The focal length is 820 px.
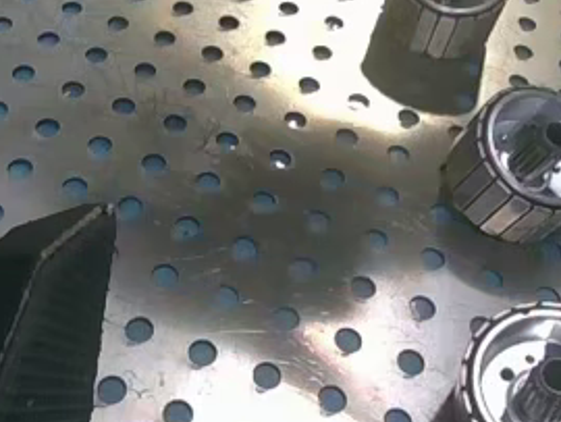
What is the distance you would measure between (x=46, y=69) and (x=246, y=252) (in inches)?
3.09

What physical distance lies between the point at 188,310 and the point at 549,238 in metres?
0.10

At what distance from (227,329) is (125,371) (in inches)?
0.96

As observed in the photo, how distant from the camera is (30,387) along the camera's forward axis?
0.07 meters

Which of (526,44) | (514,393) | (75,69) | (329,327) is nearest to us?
(514,393)

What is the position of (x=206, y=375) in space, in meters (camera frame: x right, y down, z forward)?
(-0.016, 0.036, 0.179)

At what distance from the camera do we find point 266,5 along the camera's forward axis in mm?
254

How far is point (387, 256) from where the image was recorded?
0.674 feet

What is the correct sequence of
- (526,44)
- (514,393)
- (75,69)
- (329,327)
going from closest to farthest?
(514,393), (329,327), (75,69), (526,44)

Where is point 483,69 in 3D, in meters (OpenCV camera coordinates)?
(0.063, -0.044, 0.252)

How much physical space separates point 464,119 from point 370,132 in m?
0.03

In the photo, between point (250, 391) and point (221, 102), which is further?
point (221, 102)

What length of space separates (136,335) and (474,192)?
9.1 centimetres

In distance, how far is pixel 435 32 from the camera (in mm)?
243

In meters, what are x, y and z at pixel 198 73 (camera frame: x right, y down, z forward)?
(-0.023, -0.039, 0.232)

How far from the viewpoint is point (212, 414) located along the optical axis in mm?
175

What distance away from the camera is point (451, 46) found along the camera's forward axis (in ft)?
0.81

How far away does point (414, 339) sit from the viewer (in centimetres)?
19.3

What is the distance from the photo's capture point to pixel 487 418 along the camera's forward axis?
0.16 metres

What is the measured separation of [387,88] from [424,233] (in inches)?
2.02

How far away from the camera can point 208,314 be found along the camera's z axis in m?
0.19

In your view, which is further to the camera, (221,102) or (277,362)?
(221,102)

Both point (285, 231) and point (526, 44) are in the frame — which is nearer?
point (285, 231)
